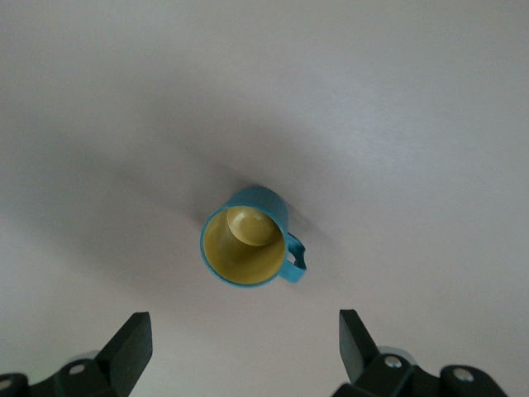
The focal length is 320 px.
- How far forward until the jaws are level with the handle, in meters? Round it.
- Around 0.17m to go.
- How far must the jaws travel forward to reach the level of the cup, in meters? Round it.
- Roughly 0.23m ahead of the tips.
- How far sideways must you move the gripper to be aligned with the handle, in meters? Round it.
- About 0.04m to the right.
